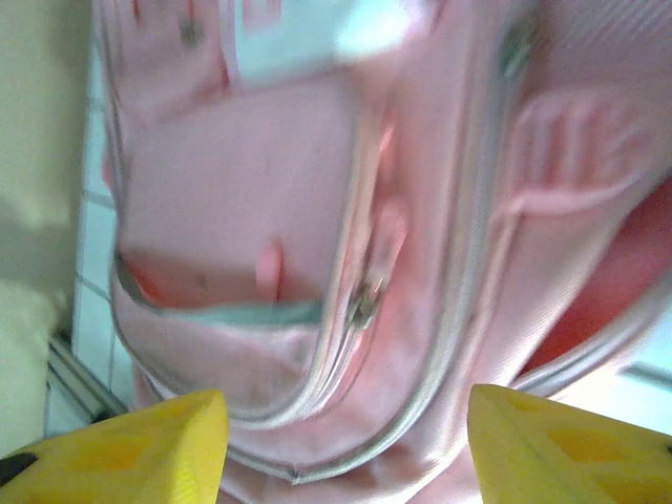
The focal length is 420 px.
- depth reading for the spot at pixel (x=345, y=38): 16.5 centimetres.
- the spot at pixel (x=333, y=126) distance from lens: 15.9 centimetres.
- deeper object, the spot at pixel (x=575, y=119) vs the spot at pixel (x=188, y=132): The spot at pixel (x=188, y=132).
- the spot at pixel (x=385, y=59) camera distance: 15.6 centimetres.
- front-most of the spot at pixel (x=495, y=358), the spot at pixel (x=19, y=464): The spot at pixel (x=19, y=464).
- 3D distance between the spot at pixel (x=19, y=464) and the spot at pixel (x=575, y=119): 15.2 centimetres.
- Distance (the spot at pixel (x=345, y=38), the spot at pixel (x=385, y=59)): 2.2 centimetres.
